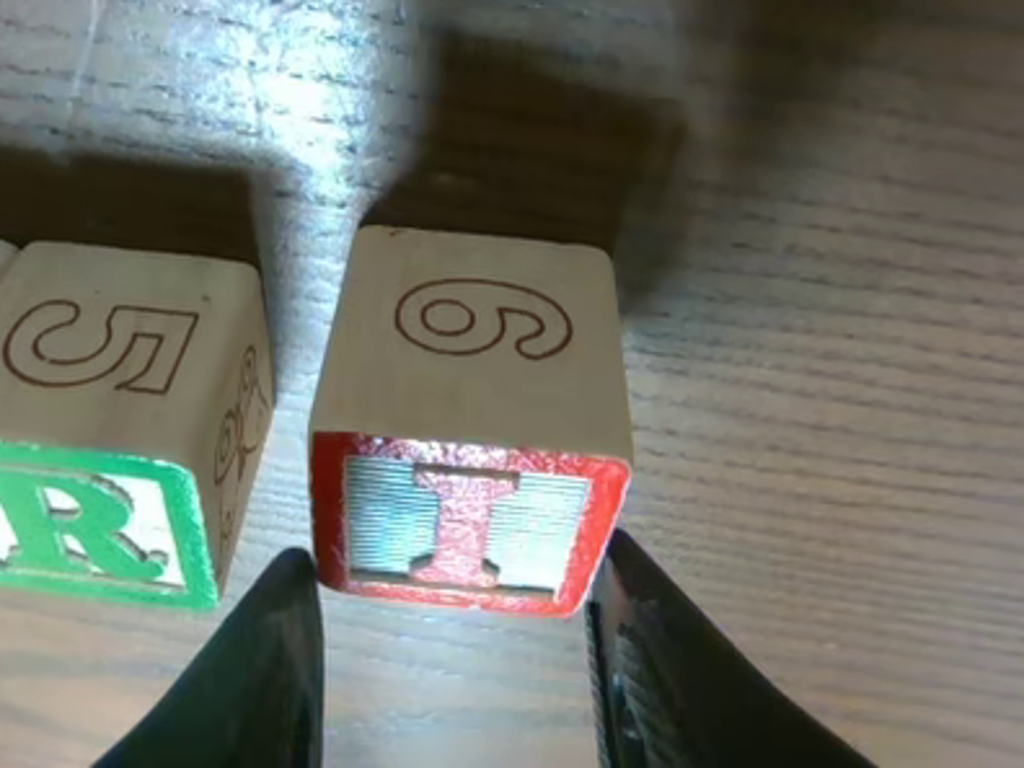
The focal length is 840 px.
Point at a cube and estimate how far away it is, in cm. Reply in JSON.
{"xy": [471, 453], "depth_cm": 7.6}
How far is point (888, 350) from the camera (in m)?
0.104
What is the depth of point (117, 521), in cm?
8.8
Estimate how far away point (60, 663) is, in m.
0.188
